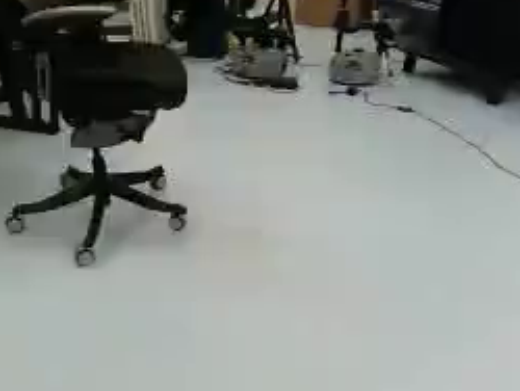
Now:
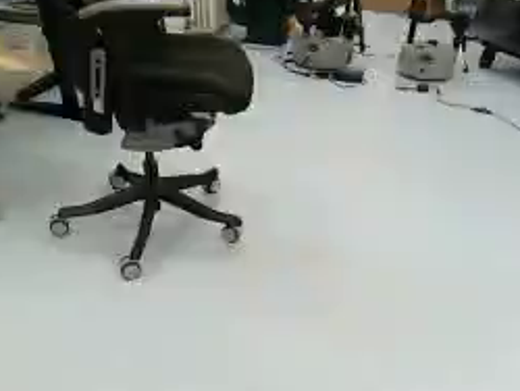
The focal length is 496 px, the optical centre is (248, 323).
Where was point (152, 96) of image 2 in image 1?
[95, 96]
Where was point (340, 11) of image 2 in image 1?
[273, 25]
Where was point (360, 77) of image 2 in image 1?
[295, 84]
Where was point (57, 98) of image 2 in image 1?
[6, 111]
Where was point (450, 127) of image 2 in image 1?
[377, 125]
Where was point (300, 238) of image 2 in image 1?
[242, 224]
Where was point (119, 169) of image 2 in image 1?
[69, 170]
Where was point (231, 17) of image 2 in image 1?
[172, 34]
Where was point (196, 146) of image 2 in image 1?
[138, 139]
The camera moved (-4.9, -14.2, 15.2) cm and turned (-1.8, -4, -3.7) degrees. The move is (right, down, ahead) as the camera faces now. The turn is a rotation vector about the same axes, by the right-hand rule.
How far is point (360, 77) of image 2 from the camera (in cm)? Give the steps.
Same point in image 1: (295, 84)
Lens distortion: small
With the camera's turn undone = (295, 84) rotated by (1.8, 4, 3.7) degrees = (348, 67)
Parallax in x = 348 - 360 = -12 px
Pixels from centre = 348 - 248 = 100 px
Depth = (focal length × move right - pixels from centre × move ahead) / parallax = (496 × (-4.9) - 100 × 15.2) / (-12) = (-2430.4 - 1520) / (-12) = -3950.4 / (-12) = 329.2 cm
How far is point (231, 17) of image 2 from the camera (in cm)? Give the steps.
Same point in image 1: (172, 34)
Lens distortion: small
With the camera's turn undone = (172, 34) rotated by (1.8, 4, 3.7) degrees = (225, 12)
Parallax in x = 225 - 231 = -6 px, too small to triangulate
Depth by eye ≈ 422.0 cm
